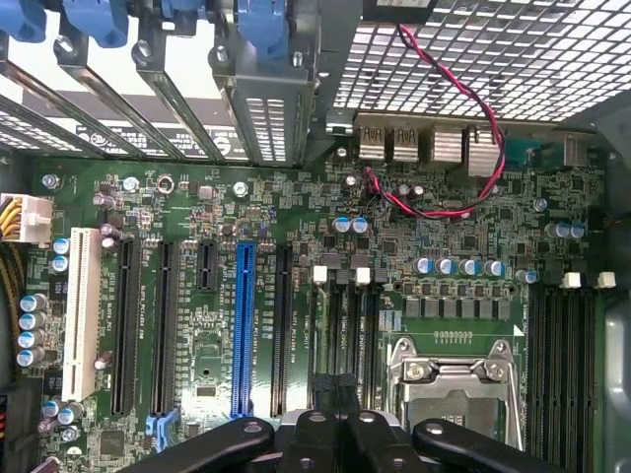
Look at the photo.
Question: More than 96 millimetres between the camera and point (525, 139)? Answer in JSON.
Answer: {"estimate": true}

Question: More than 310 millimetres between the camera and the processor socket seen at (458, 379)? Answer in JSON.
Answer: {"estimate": false}

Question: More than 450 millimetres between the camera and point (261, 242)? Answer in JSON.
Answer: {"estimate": false}

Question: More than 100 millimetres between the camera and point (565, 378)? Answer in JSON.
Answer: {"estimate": true}

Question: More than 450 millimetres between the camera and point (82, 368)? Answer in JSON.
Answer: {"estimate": false}

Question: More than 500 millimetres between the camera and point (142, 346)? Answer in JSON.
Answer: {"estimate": false}

